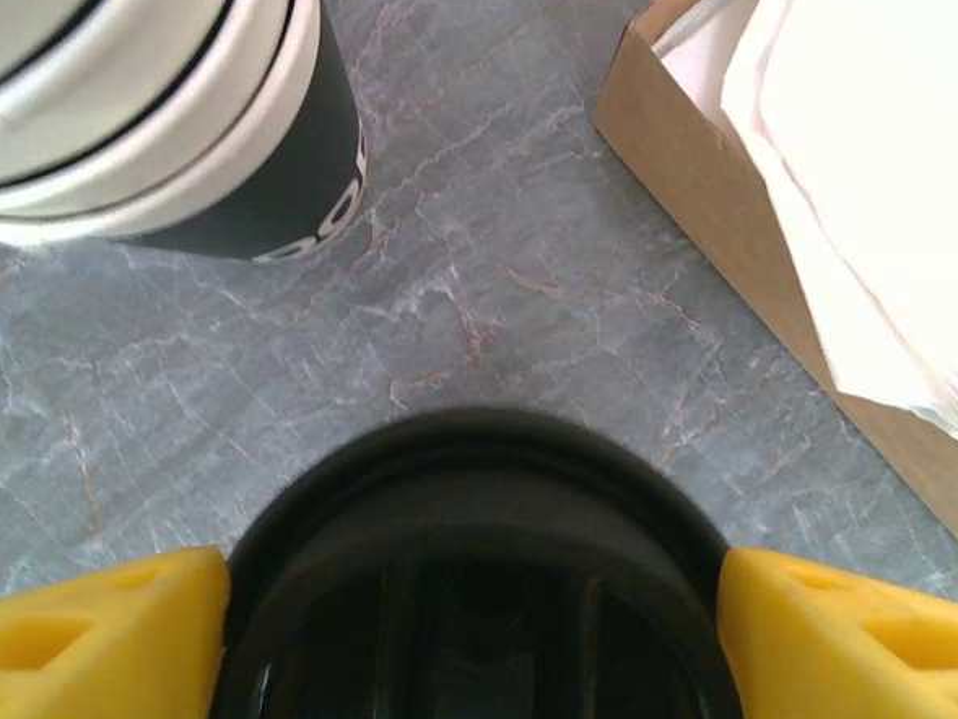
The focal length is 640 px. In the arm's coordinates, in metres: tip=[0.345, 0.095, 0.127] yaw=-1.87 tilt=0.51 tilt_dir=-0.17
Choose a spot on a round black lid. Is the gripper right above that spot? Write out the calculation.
Round black lid: at (475, 492)
Where the gripper would land: (500, 467)
Error right in the picture ≈ 0.001 m
Error up in the picture ≈ 0.014 m (measured parallel to the ground, though from here the point appears below the landing spot)
Picture right, in the arm's axes = (cos(yaw), sin(yaw)) = (cos(-1.87), sin(-1.87)) = (-0.295, -0.956)
Picture up, in the arm's axes = (-sin(yaw), cos(yaw)) = (0.956, -0.295)
Move = error right × picture right + error up × picture up = 0.001 × (-0.295, -0.956) + 0.014 × (0.956, -0.295) = (0.013, -0.005) m
New position = tip + move = (0.345, 0.095) + (0.013, -0.005) = (0.358, 0.090) m
Distance to move = √(0.013² + (-0.005)²) = 0.014 m
Lined up (within 0.02 m)? 0.014 < 0.02, so yes
